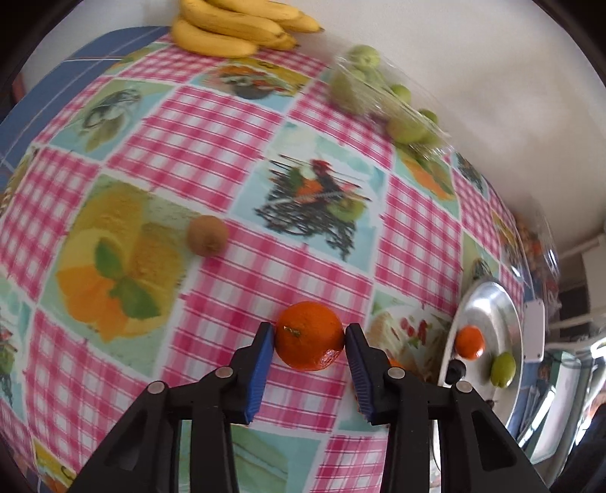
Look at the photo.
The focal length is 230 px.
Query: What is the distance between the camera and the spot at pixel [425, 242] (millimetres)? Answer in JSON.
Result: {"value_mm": 217}
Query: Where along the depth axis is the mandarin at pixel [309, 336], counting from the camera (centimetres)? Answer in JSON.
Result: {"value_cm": 11.3}
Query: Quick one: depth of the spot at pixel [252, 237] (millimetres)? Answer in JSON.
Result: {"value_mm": 156}
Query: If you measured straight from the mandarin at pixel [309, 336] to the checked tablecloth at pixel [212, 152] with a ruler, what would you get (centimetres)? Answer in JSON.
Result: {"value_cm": 15.6}
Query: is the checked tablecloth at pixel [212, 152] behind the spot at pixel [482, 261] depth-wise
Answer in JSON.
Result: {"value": false}
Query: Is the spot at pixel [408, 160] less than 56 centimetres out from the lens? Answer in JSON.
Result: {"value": true}
